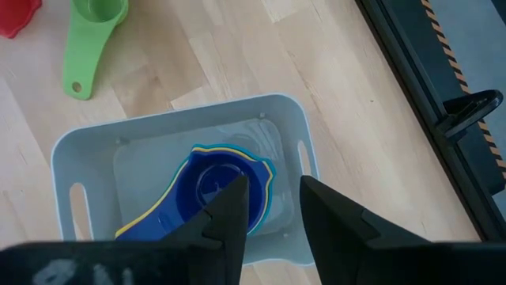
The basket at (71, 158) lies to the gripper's left.
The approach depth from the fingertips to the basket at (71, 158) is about 3.4 inches.
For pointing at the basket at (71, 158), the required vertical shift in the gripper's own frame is down.
